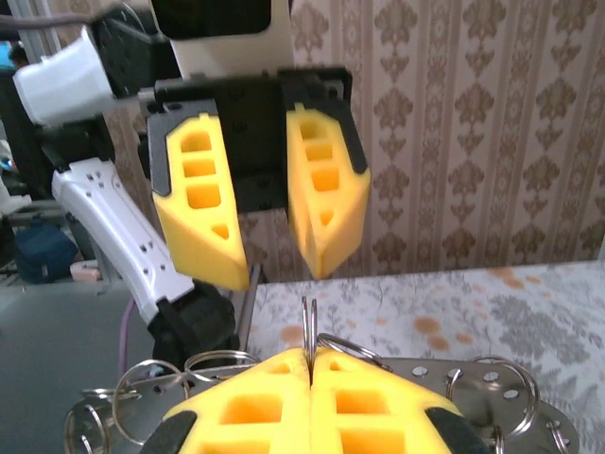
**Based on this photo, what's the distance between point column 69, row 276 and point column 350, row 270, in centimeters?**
About 58.4 centimeters, straight-line.

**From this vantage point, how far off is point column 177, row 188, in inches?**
Looks like 4.8 inches.

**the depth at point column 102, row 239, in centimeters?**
That's 40.3 centimeters.

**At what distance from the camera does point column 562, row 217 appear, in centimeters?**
Somewhere near 72.8 centimeters.

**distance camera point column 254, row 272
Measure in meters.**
Approximately 0.726 meters.

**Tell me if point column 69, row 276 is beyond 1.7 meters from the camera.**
no

